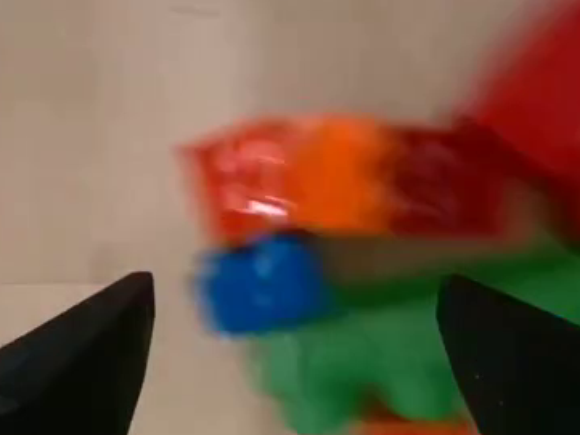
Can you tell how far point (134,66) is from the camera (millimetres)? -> around 179 mm
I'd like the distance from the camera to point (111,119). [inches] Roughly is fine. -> around 7 in
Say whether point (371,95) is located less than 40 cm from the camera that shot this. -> yep
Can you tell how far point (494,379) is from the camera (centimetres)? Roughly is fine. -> around 9 cm
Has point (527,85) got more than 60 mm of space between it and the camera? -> yep
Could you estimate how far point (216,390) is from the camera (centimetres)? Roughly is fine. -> around 18 cm
